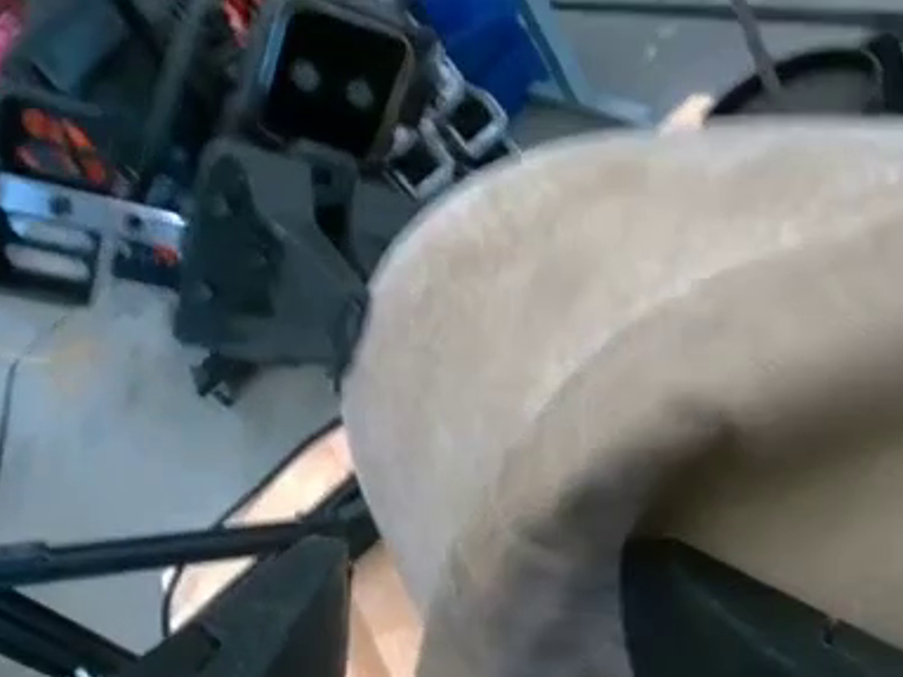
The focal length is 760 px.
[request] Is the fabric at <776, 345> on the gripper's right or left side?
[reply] right
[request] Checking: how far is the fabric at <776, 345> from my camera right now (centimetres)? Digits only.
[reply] 9.3
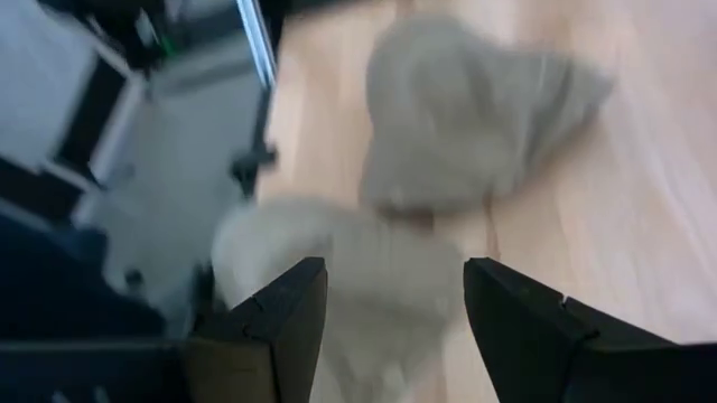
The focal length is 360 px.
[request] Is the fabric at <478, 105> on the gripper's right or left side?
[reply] right
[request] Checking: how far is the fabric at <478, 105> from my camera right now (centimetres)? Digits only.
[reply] 27.1
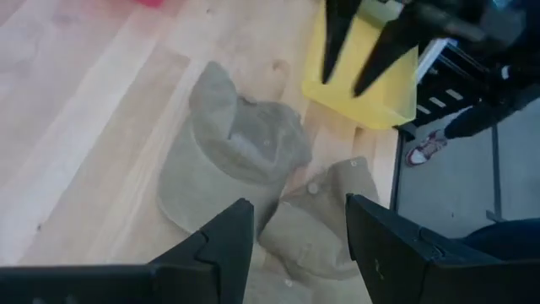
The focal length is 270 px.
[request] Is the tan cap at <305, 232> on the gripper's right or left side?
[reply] right
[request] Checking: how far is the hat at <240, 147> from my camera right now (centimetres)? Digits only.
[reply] 30.2
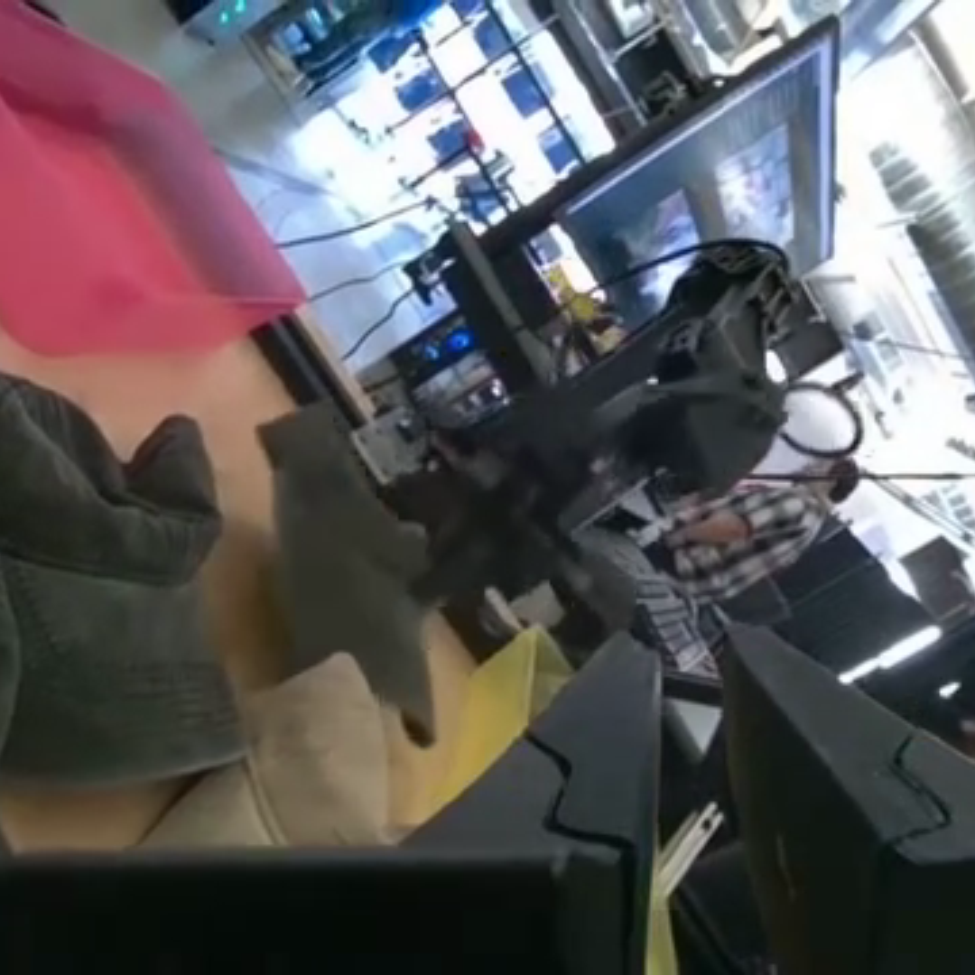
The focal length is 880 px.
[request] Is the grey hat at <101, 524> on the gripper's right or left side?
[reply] left
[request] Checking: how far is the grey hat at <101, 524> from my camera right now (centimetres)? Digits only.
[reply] 32.3
